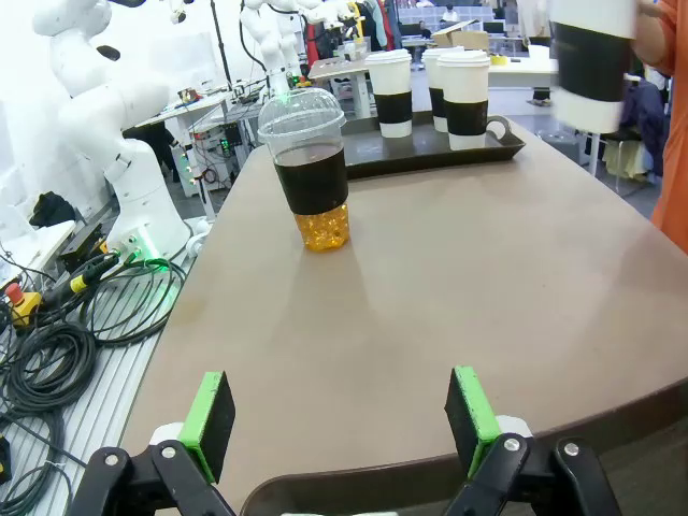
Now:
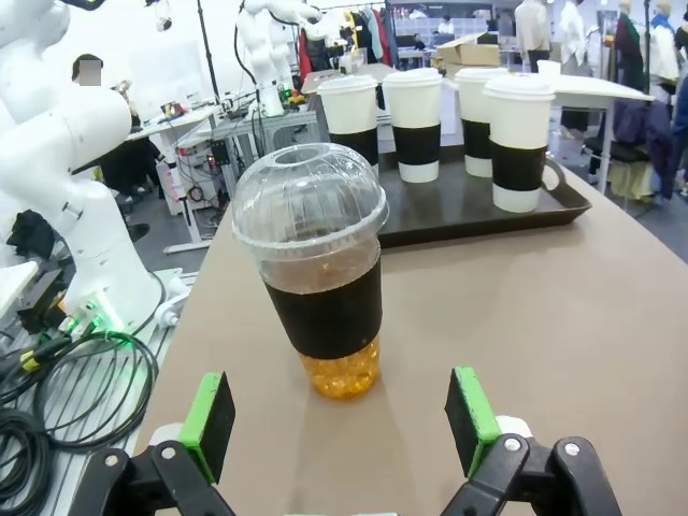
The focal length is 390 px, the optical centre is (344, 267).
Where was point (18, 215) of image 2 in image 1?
[41, 196]
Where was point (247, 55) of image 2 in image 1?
[256, 45]
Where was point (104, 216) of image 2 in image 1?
[148, 166]
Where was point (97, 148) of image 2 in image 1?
[144, 114]
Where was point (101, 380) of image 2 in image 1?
[139, 296]
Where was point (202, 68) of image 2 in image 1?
[215, 57]
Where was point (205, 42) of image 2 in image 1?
[218, 33]
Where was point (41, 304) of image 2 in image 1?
[83, 249]
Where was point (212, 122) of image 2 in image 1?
[224, 108]
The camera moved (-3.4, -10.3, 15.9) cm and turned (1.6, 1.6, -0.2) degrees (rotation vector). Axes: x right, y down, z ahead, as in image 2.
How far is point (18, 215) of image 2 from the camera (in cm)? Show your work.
In image 1: (41, 196)
Lens distortion: too large to triangulate
Depth by eye ~ 186.0 cm
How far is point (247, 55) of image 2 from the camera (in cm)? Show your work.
In image 1: (256, 45)
Lens distortion: too large to triangulate
Depth by eye ~ 196.7 cm
